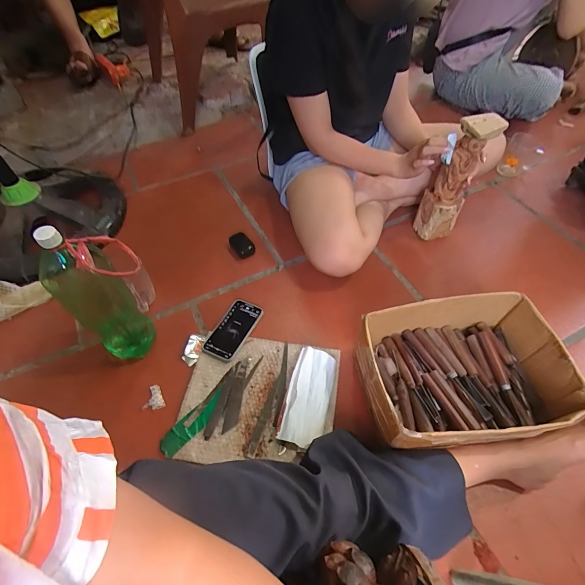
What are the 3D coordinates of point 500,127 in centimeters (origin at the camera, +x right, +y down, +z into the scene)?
(42.0, -32.6, 68.9)

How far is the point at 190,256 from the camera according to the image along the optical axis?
2.776 ft

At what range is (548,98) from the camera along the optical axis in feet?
3.563

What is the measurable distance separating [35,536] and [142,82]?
51.78 inches

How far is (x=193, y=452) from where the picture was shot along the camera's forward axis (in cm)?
57.2

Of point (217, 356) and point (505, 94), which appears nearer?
point (217, 356)

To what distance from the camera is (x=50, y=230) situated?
17.63 inches

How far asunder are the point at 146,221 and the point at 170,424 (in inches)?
20.86

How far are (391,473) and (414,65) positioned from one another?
172.9cm

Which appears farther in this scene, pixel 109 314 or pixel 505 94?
pixel 505 94

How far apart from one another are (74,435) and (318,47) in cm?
92.1

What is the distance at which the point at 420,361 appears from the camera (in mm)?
623

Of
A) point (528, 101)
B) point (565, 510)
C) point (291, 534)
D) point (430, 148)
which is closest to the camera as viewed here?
point (291, 534)

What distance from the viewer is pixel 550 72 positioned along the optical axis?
3.517ft

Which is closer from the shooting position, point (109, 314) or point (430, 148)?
point (109, 314)

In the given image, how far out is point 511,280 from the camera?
0.820 meters

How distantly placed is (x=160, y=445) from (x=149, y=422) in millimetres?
54

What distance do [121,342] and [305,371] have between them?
397mm

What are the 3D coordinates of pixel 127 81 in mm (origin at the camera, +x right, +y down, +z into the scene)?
(-553, -691, 1148)

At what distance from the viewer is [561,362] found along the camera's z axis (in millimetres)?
540

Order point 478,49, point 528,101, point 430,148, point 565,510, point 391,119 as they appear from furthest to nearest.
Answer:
point 478,49
point 528,101
point 391,119
point 430,148
point 565,510

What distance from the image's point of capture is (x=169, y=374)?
66.8 cm

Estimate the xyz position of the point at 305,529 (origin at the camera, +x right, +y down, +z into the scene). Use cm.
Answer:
(1.6, 30.0, 37.7)
